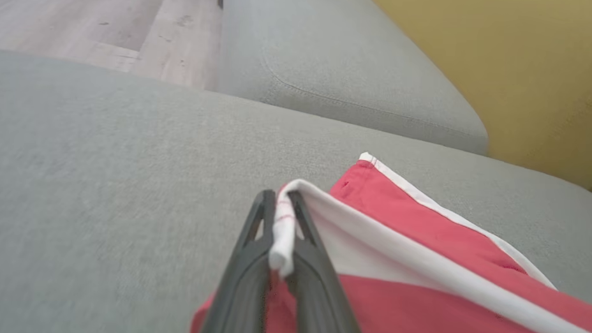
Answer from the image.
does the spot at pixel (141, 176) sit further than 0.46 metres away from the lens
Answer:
no
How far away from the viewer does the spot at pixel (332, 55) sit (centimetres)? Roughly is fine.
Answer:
62 centimetres or so.
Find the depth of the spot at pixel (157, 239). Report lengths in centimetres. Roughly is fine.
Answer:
Somewhere near 20 centimetres.
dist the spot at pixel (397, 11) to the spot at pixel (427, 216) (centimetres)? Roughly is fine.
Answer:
They're about 116 centimetres apart.
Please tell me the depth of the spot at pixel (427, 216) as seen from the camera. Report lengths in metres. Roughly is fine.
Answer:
Estimated at 0.29 metres.
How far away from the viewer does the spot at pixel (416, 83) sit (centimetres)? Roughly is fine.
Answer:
About 68 centimetres.
